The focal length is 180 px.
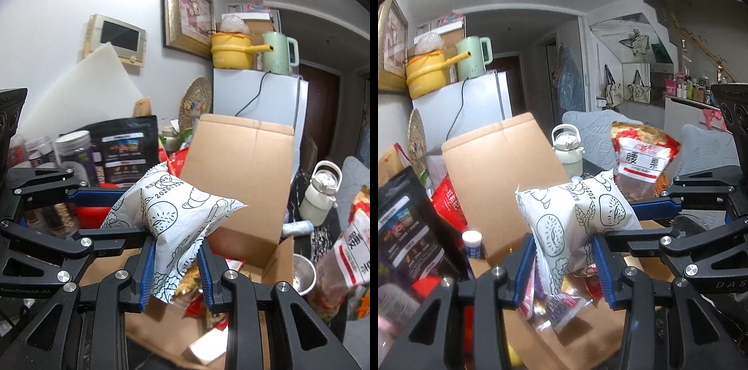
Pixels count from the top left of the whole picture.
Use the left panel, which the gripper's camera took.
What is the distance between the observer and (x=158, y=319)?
0.769 feet

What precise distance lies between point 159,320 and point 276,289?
268 millimetres

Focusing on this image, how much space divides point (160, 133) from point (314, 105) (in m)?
3.478

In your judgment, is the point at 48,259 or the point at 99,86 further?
the point at 99,86

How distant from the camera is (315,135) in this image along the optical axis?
2707 millimetres

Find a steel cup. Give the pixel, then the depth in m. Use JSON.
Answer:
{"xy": [304, 273], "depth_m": 0.268}

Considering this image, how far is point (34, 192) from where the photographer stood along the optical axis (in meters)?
0.100

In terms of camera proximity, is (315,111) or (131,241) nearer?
(131,241)

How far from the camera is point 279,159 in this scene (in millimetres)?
319

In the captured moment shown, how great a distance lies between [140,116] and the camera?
33.0 centimetres

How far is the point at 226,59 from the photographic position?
70.7 centimetres

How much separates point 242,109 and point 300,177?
45.0 cm

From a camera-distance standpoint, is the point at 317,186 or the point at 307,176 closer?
the point at 317,186

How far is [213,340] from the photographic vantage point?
0.177 metres

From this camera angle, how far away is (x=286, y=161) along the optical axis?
1.029ft

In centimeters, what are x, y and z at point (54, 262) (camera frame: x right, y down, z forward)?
(-7.9, 4.6, 7.7)

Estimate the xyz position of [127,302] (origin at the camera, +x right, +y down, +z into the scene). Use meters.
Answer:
(-0.024, 0.051, 0.060)

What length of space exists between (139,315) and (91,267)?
0.129 metres
